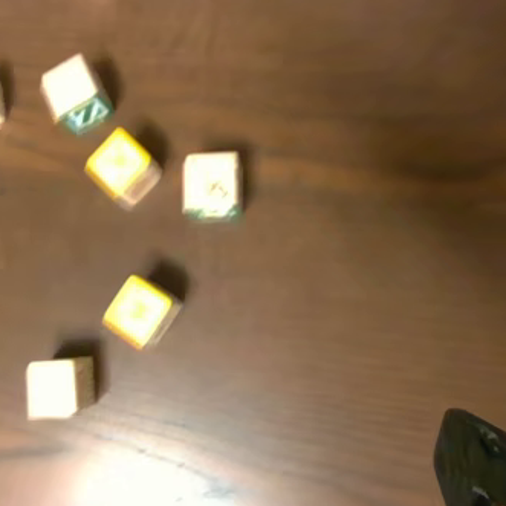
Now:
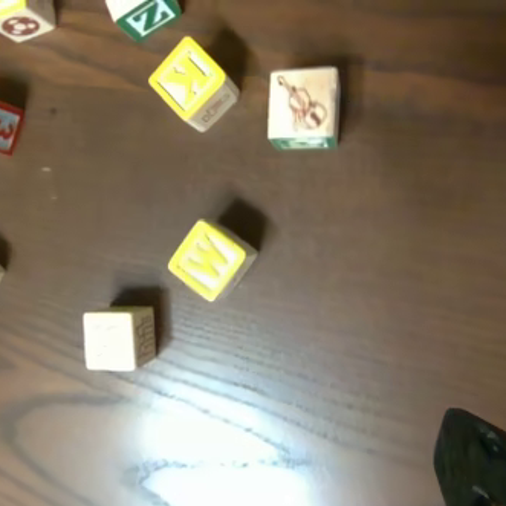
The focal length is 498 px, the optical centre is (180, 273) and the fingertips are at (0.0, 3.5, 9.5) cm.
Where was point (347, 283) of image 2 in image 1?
[258, 328]
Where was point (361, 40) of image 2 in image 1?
[256, 133]
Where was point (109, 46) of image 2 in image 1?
[51, 137]
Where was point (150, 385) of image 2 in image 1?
[90, 431]
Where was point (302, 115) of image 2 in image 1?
[211, 189]
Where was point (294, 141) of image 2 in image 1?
[206, 210]
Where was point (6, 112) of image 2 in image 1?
out of view
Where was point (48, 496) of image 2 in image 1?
out of view
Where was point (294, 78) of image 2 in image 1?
[204, 160]
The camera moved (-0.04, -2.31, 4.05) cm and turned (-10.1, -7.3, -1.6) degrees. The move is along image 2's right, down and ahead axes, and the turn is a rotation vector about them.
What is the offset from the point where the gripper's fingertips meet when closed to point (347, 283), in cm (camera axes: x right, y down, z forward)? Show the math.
Same point in image 1: (258, 328)
Lens distortion: small
Without the rotation = (258, 328) rotated by (10.1, 7.3, 1.6) degrees = (324, 243)
Disparity in y = 243 − 283 = -40 px
Pixels from centre = 243 − 273 = -30 px
Depth = (focal length × move down − pixels from centre × move ahead) / disparity = (498 × (-2.31) − (-30) × 4.05) / (-40) = (-1150.38 − (-121.5)) / (-40) = -1028.88 / (-40) = 25.7 cm
Right of the camera = (x − centre x) × depth / focal length = (347 − 180) × 25.7 / 498 = 8.6 cm
Down from the camera = (y − centre y) × depth / focal length = (283 − 273) × 25.7 / 498 = 0.5 cm
From the fingertips = (right, down, depth) − fingertips = (8.6, 0.5, 25.7) − (0.0, 3.5, 9.5) = (8.6, -3.0, 16.2) cm
Would the fingertips close on that exact spot? no
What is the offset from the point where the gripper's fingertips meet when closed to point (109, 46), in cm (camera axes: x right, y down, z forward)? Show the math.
Same point in image 1: (51, 137)
Lens distortion: small
Without the rotation = (51, 137) rotated by (10.1, 7.3, 1.6) degrees = (116, 39)
Disparity in x = 116 − 109 = 7 px, too small to triangulate
Depth ≈ 28.4 cm
Right of the camera = (x − centre x) × depth / focal length = (109 − 180) × 28.4 / 498 = -4.0 cm
Down from the camera = (y − centre y) × depth / focal length = (46 − 273) × 28.4 / 498 = -12.9 cm
From the fingertips = (right, down, depth) − fingertips = (-4.0, -12.9, 28.4) − (0.0, 3.5, 9.5) = (-4.0, -16.4, 18.9) cm
Would the fingertips close on that exact spot? no
